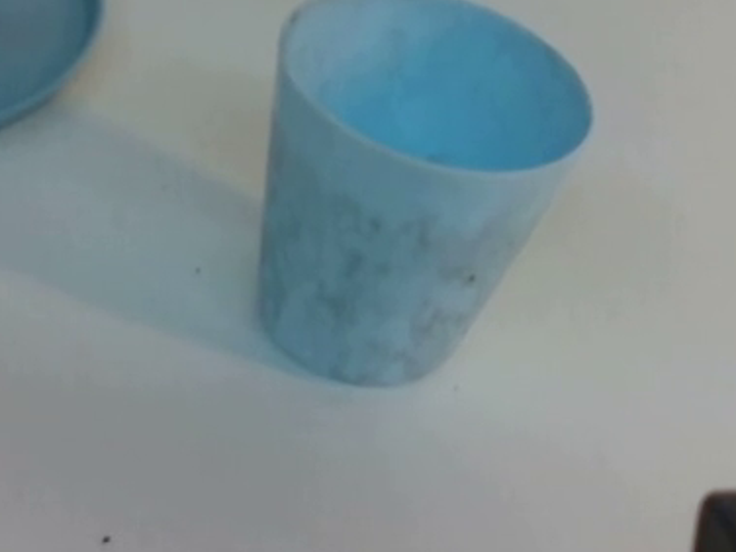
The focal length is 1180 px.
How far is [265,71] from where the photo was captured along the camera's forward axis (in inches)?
17.19

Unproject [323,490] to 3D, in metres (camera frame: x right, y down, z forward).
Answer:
(-0.011, 0.055, 0.303)

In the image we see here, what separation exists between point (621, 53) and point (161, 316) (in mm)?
271

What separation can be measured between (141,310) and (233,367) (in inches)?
1.24

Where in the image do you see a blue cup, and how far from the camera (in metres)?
(410, 181), 0.272 metres

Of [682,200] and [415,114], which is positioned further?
[682,200]

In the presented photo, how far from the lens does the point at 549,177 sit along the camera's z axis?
0.286 meters

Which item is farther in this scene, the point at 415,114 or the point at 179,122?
the point at 179,122

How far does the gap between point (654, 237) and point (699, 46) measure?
6.08 inches

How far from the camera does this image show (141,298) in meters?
0.335

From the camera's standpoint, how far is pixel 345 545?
0.963ft

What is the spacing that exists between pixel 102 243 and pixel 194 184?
1.71 inches

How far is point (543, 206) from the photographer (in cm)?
30.1

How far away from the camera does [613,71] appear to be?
0.504 meters

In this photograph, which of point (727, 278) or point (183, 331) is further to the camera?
point (727, 278)

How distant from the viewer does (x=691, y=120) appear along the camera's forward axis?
49.0 cm

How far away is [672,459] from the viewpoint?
0.346 meters

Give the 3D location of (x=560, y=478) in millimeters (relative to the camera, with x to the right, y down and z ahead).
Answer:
(52, 55, 329)
